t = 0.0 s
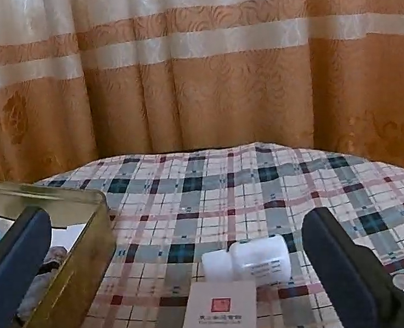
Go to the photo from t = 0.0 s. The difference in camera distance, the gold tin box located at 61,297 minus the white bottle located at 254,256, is -0.034 meters.
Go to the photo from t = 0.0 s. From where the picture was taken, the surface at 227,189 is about 0.350 meters away.
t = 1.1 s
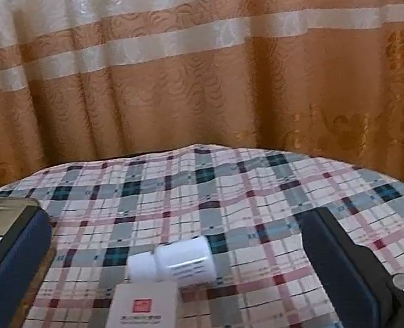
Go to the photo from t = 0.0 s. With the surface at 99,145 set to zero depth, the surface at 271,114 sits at -0.072 meters.
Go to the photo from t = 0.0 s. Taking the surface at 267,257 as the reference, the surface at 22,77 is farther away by 0.275 meters.
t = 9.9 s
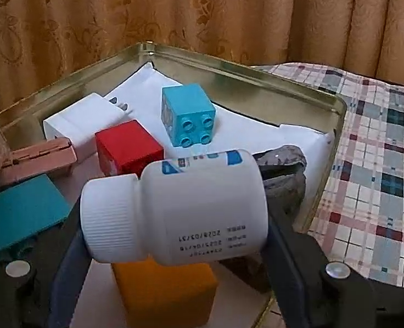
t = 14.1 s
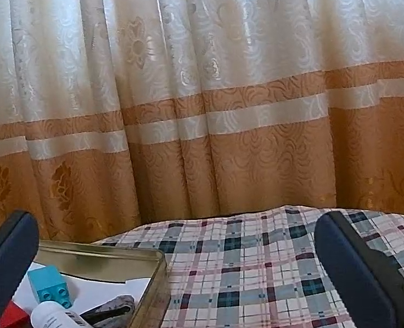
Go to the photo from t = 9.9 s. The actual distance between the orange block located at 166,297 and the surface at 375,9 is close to 0.420 meters.
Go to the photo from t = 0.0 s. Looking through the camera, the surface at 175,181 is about 0.375 meters away.
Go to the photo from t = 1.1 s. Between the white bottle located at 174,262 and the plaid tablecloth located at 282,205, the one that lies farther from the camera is the plaid tablecloth.
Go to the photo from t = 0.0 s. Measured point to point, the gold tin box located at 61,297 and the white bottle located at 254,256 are 0.123 meters apart.
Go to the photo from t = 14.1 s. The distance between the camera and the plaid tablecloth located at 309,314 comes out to 0.267 meters.
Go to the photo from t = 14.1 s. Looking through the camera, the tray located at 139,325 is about 0.227 meters away.
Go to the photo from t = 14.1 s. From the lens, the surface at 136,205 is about 0.561 meters away.
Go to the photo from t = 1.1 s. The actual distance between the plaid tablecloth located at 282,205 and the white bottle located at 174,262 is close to 0.127 meters.
